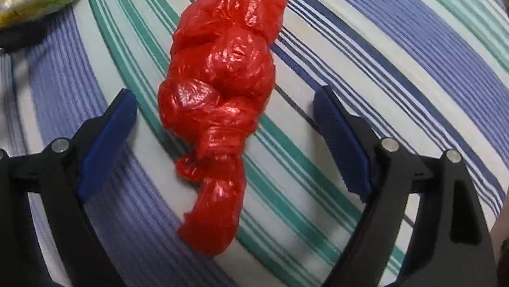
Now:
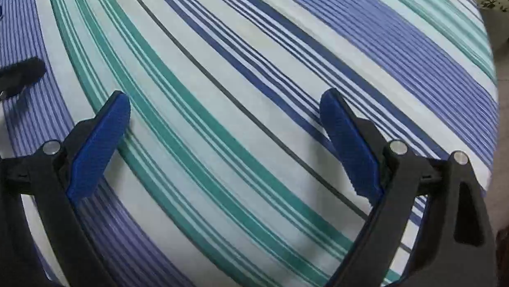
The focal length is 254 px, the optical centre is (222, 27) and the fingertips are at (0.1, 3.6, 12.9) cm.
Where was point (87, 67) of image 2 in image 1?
[127, 54]
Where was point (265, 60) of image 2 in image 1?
[313, 54]
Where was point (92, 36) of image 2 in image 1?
[131, 23]
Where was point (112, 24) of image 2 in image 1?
[152, 11]
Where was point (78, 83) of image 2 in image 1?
[116, 71]
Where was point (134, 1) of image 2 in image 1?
out of view
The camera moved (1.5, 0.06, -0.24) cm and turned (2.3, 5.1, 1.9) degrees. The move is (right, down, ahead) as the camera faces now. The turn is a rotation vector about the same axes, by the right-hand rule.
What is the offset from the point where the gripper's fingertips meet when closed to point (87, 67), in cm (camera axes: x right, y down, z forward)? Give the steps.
In image 1: (127, 54)
Lens distortion: too large to triangulate
Depth ~ 14.1 cm
Right of the camera ~ -8.4 cm
Down from the camera ~ 2.5 cm
Offset = (right, down, depth) - fingertips = (-8.4, 2.5, 14.1) - (0.1, 3.6, 12.9) = (-8.5, -1.1, 1.2) cm
Would closing now pinch that exact spot? no
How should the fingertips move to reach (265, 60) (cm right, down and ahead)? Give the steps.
In image 1: (313, 54)
Lens distortion: too large to triangulate
Depth ~ 13.8 cm
Right of the camera = (x - centre x) * depth / focal length = (265 - 222) * 13.8 / 254 = 2.3 cm
Down from the camera = (y - centre y) * depth / focal length = (60 - 27) * 13.8 / 254 = 1.8 cm
Offset = (right, down, depth) - fingertips = (2.3, 1.8, 13.8) - (0.1, 3.6, 12.9) = (2.2, -1.8, 0.9) cm
Would closing now pinch that exact spot? maybe
